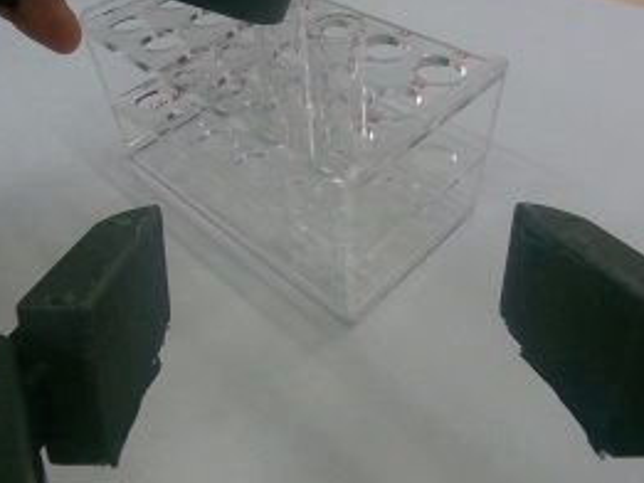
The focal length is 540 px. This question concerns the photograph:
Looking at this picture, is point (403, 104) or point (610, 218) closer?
point (403, 104)

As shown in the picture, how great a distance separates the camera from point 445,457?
169 millimetres

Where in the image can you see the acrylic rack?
(418,136)

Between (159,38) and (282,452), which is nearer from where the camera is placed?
(282,452)

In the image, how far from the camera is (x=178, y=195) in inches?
9.91

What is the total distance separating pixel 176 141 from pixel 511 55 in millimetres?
203

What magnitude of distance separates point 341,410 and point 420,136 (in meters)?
0.09

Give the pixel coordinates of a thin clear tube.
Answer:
[312,87]

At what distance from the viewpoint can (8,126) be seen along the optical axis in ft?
0.96

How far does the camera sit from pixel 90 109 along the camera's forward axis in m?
0.30

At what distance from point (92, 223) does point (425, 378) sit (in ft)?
0.53

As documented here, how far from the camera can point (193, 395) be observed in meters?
0.18

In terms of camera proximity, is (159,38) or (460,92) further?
(159,38)

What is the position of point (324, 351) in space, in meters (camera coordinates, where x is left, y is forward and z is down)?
(-0.001, 0.195, 0.040)

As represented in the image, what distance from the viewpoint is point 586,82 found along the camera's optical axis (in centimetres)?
29.6

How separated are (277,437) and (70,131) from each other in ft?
0.69

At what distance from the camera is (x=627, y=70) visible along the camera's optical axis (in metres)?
0.30

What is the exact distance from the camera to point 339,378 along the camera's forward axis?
188mm

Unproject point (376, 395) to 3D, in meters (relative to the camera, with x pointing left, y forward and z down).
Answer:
(-0.018, 0.183, 0.053)
